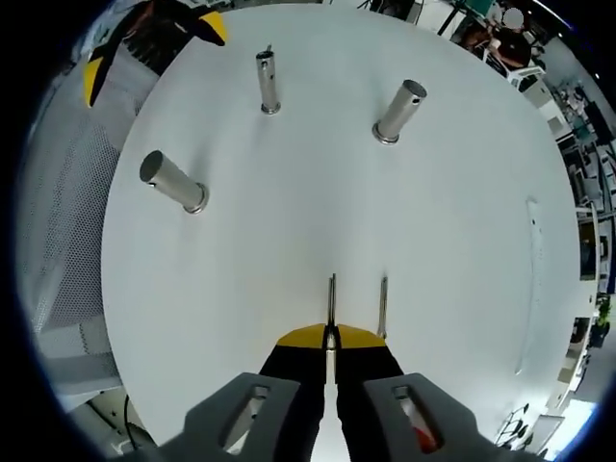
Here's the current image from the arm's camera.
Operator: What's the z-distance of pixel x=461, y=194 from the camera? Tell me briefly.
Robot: Pixel x=461, y=194 is at a depth of 170 mm.
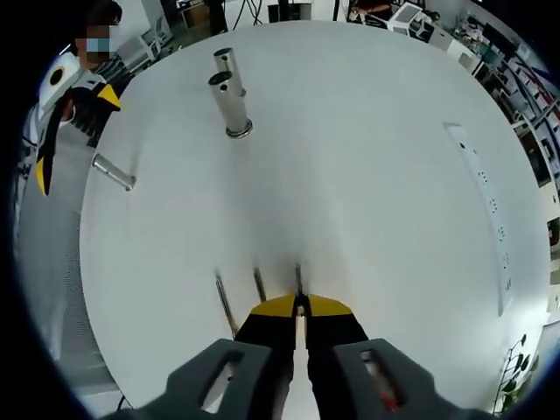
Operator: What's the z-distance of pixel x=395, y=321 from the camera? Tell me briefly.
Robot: Pixel x=395, y=321 is at a depth of 113 mm.
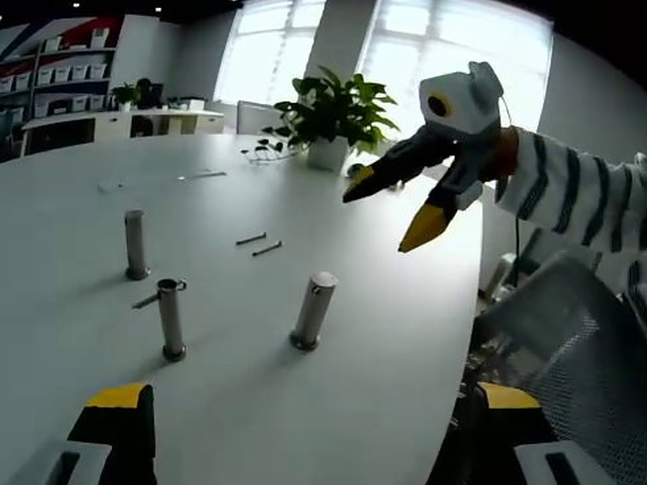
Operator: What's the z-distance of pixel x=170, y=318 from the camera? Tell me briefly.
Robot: Pixel x=170, y=318 is at a depth of 150 mm.
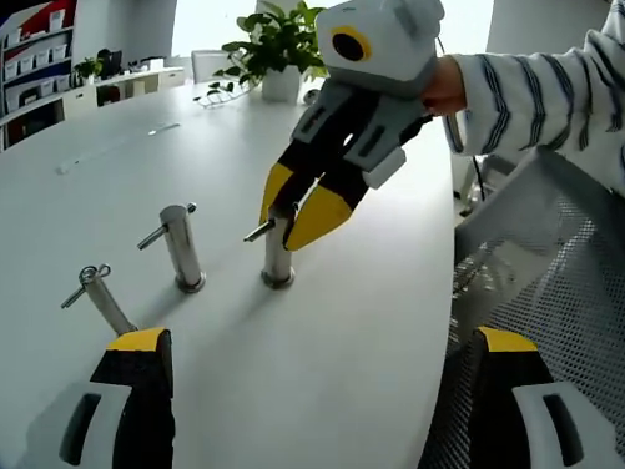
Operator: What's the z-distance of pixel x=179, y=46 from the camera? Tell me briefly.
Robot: Pixel x=179, y=46 is at a depth of 2857 mm.
